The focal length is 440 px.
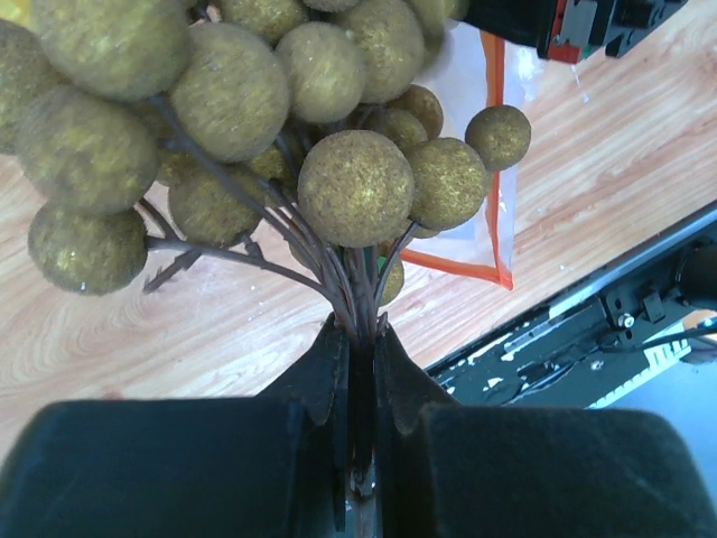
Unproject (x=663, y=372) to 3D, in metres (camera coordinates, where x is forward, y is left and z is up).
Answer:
(0.448, -0.309, -0.103)

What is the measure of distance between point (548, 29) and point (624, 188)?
1.161ft

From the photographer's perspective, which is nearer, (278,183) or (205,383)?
(278,183)

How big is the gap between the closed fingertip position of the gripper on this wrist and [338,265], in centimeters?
4.0

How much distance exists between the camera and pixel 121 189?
88mm

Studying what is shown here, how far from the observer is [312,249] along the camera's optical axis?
0.12 metres

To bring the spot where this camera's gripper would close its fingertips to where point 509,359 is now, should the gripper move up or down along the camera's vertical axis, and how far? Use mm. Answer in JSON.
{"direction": "down", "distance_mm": 62}

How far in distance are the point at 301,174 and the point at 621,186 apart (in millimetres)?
389

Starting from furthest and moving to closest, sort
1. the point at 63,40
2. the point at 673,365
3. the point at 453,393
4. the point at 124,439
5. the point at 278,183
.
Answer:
1. the point at 673,365
2. the point at 453,393
3. the point at 278,183
4. the point at 63,40
5. the point at 124,439

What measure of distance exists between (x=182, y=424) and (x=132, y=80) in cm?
7.0

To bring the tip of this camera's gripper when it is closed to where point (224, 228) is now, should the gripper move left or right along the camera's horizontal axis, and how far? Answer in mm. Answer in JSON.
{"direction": "left", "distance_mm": 35}

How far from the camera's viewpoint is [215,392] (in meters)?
0.36

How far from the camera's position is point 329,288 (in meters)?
0.12

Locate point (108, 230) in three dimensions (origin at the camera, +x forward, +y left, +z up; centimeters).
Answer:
(9.5, 5.7, 0.9)

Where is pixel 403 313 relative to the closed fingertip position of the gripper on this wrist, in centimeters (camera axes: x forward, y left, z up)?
(23.0, -3.4, -1.6)

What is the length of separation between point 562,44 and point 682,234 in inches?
16.01

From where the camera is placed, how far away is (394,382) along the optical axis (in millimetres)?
89

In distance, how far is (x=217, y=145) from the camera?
91 mm

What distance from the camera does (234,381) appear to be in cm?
36.1

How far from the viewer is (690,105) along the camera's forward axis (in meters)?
0.39

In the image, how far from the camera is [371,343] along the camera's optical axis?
0.381 feet

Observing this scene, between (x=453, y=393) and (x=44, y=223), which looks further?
(x=453, y=393)

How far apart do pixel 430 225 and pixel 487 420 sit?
0.310ft

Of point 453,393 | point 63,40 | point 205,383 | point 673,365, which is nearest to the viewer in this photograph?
point 63,40

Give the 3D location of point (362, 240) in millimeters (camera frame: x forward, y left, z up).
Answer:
(102, 1, 8)

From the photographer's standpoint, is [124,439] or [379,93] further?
[379,93]

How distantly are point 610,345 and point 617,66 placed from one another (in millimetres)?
255
